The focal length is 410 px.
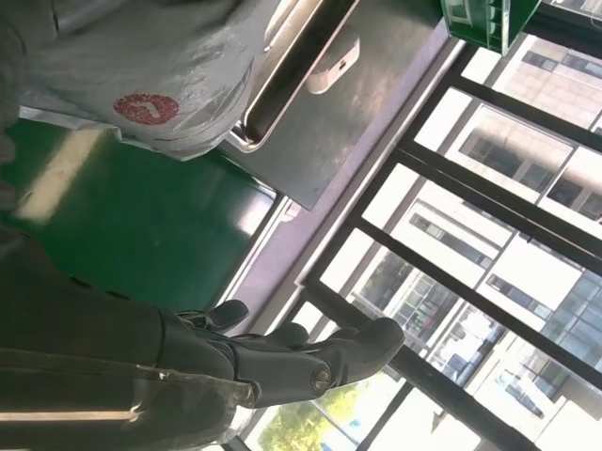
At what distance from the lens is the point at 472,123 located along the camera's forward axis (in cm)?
241.6

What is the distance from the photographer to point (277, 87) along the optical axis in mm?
327

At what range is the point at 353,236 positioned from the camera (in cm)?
254.9

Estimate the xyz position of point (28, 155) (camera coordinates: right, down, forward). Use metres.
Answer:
(-0.222, -0.057, 0.324)

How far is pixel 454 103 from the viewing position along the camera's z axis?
242.3cm

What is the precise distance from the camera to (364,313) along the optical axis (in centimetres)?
251.3

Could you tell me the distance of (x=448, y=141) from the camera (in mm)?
2434

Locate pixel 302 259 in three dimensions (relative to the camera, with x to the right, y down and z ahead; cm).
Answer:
(0.8, 20.8, 245.3)

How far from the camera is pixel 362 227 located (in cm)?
252.9

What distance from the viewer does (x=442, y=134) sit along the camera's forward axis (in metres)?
2.42

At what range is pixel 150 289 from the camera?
562 millimetres
